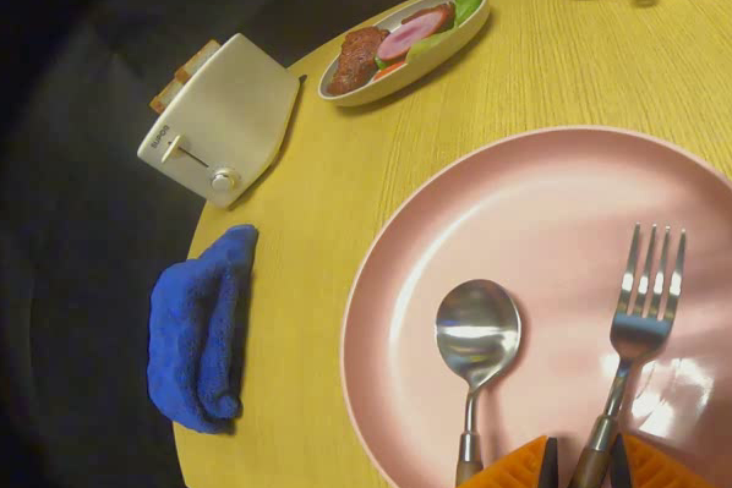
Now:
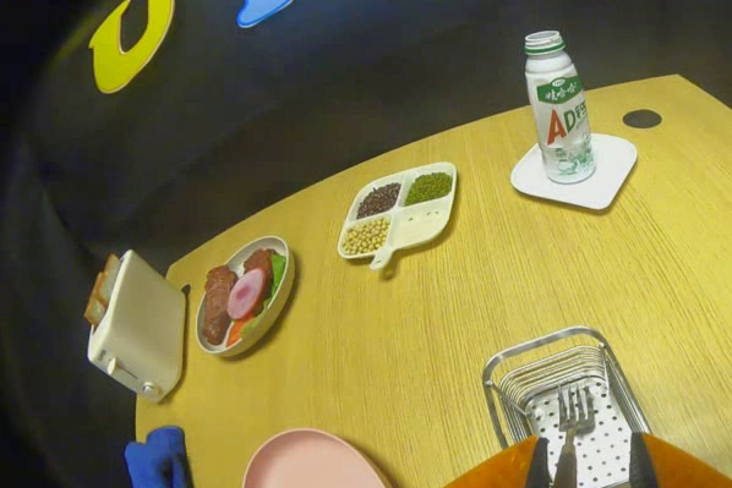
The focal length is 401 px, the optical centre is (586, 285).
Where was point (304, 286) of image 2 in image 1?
[504, 19]
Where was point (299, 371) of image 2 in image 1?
[508, 93]
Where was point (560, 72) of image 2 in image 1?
out of view
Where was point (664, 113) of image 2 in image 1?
out of view
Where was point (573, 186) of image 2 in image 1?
out of view
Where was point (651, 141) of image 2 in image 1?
out of view
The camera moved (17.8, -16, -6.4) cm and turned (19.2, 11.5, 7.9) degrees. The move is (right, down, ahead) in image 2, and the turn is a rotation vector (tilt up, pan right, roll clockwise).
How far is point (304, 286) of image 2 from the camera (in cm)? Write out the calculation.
Match in image 1: (504, 19)
Lens distortion: too large to triangulate
Depth ≈ 40.9 cm
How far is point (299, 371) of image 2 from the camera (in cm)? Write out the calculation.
Match in image 1: (508, 93)
Lens distortion: too large to triangulate
Depth ≈ 33.6 cm
